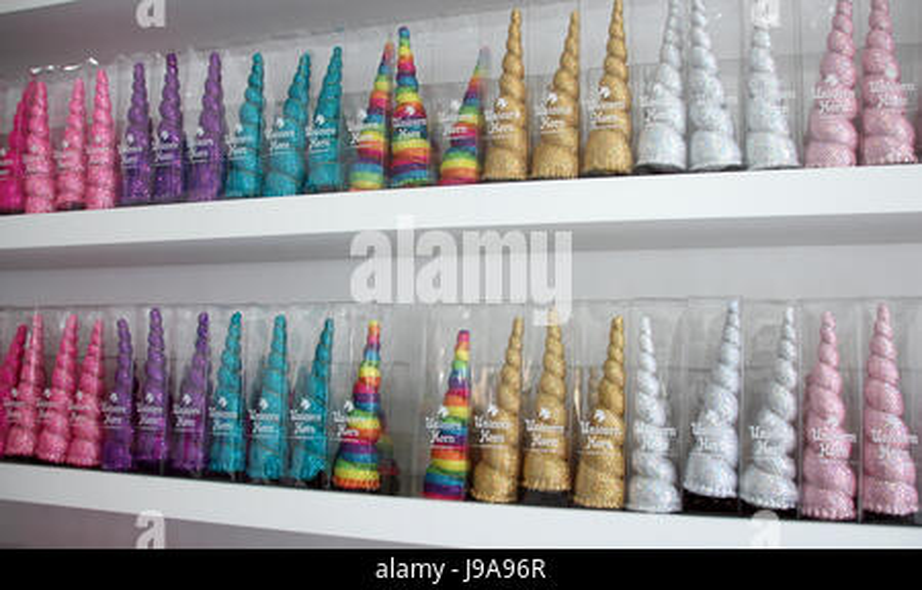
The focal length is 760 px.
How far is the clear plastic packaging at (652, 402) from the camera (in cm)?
84.5
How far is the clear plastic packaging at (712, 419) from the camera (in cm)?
81.4
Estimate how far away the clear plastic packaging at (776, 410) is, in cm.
79.8
